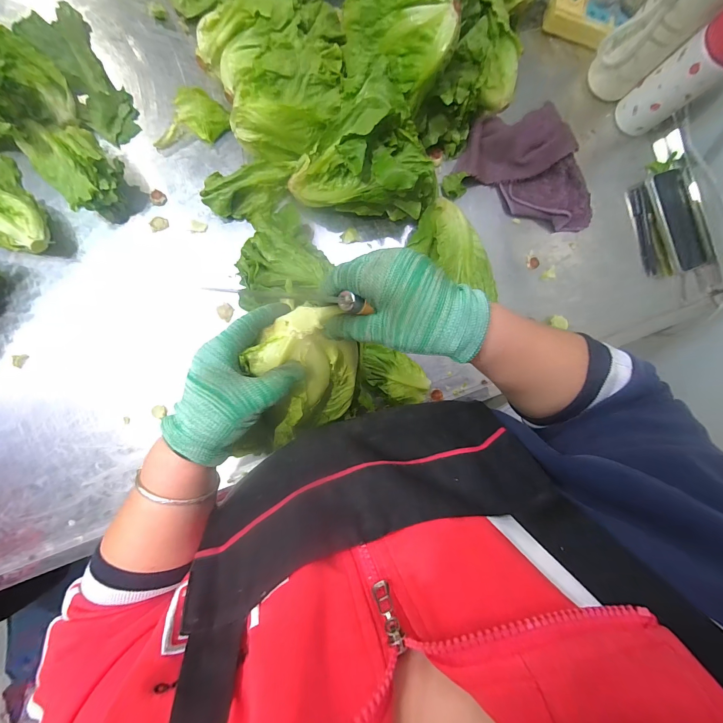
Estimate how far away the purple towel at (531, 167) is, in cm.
47.1
